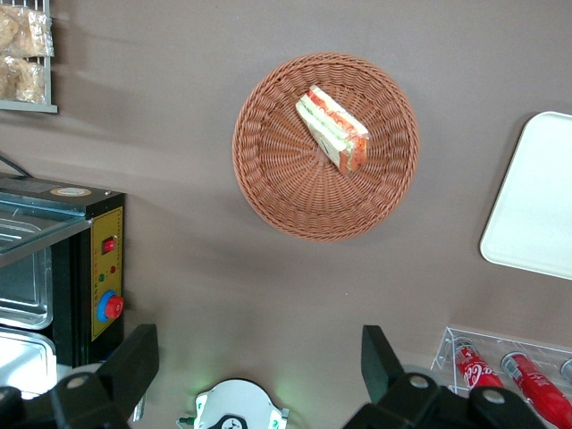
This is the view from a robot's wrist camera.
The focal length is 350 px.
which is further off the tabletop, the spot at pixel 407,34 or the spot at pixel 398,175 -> The spot at pixel 398,175
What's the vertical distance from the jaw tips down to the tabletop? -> 0.472m
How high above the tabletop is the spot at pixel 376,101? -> 0.021m
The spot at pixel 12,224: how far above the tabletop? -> 0.159m
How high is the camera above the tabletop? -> 0.616m
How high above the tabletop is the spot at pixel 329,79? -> 0.022m
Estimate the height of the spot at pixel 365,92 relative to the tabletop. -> 0.020m
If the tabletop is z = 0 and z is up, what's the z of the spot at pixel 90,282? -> 0.116m
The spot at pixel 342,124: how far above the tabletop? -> 0.106m
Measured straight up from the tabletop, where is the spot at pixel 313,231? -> 0.048m
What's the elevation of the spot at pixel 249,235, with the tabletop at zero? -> 0.000m
